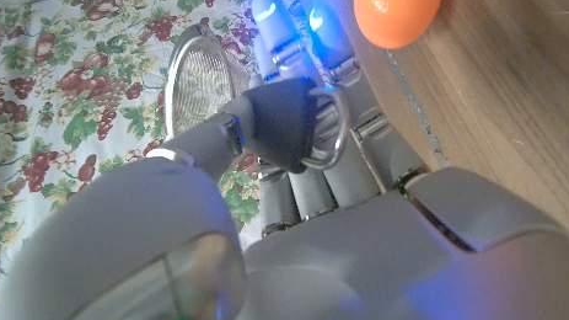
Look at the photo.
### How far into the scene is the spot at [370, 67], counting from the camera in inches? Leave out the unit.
16.1

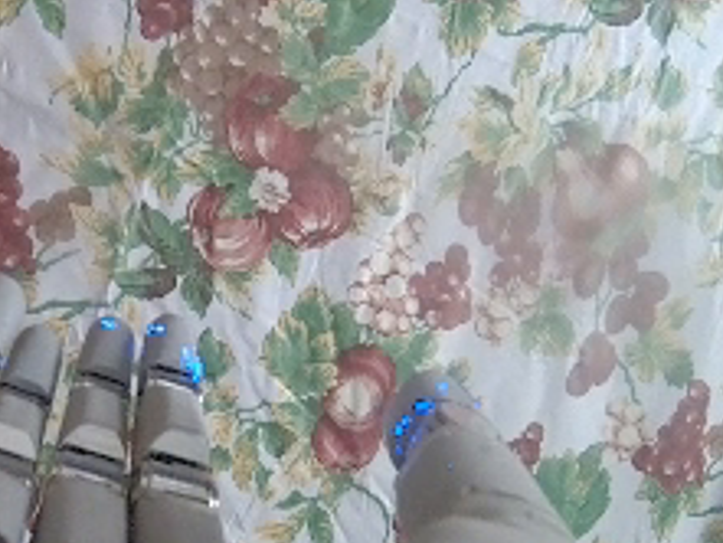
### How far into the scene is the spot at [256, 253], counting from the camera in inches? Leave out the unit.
22.3

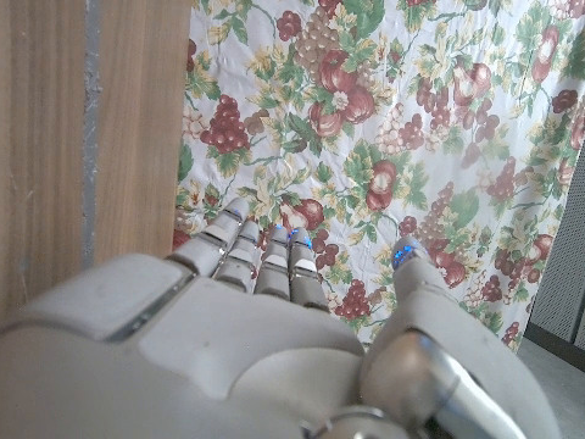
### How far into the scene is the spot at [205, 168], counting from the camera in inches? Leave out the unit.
19.9

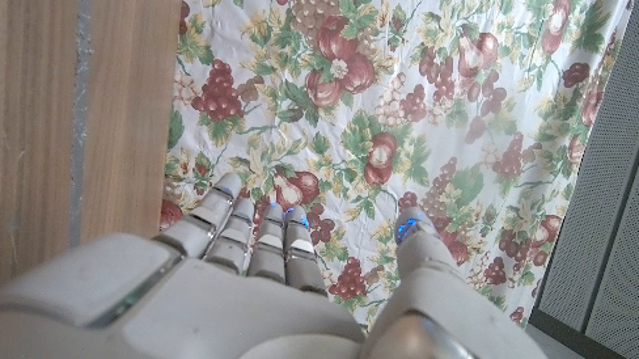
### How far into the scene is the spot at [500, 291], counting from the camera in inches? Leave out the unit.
27.1

